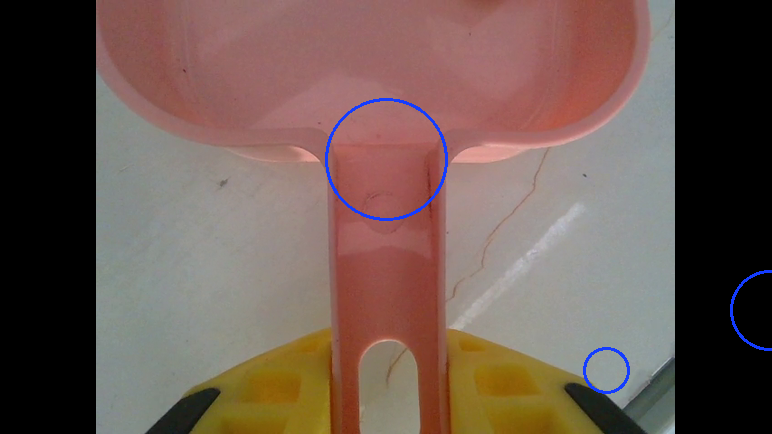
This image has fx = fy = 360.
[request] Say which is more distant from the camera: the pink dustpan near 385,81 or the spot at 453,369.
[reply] The pink dustpan near 385,81
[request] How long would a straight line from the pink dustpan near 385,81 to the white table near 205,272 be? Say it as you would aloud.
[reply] Eight centimetres
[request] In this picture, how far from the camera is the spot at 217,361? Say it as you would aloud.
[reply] Eleven centimetres
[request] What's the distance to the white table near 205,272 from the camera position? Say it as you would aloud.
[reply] Eleven centimetres
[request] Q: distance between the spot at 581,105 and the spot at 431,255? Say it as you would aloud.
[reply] Six centimetres
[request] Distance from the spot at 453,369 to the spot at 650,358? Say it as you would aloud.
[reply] Nine centimetres
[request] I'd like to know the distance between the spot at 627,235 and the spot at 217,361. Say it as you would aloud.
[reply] Fourteen centimetres
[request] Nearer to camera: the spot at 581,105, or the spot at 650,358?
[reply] The spot at 581,105
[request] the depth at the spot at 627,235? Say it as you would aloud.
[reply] Twelve centimetres
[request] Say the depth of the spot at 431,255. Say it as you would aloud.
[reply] Eight centimetres
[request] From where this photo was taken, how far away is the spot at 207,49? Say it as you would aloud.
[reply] Eleven centimetres
